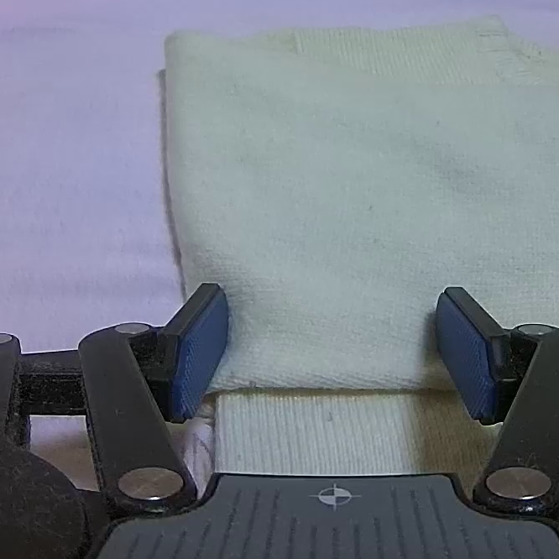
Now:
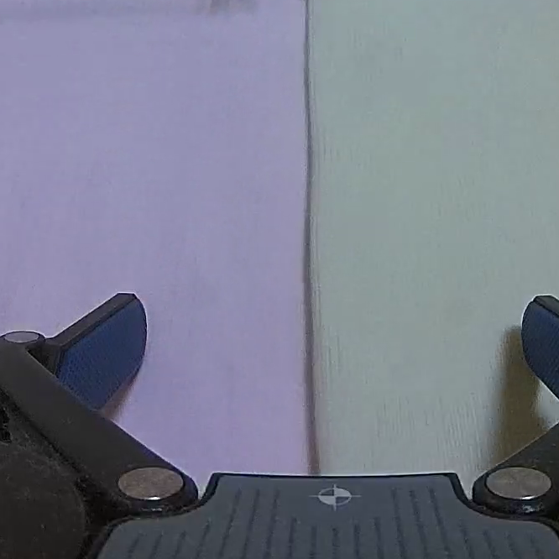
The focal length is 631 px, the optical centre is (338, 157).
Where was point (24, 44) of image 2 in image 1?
out of view
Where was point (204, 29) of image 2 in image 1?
out of view
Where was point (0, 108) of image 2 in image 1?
out of view
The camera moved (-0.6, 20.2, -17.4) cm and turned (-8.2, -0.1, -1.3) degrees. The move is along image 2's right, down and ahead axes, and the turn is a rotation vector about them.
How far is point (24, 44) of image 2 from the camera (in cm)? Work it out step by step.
Match in image 1: out of view, so can't triangulate
Depth by eye ≈ 19.4 cm
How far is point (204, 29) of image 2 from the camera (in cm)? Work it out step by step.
Match in image 1: out of view, so can't triangulate
Depth by eye ≈ 20.4 cm
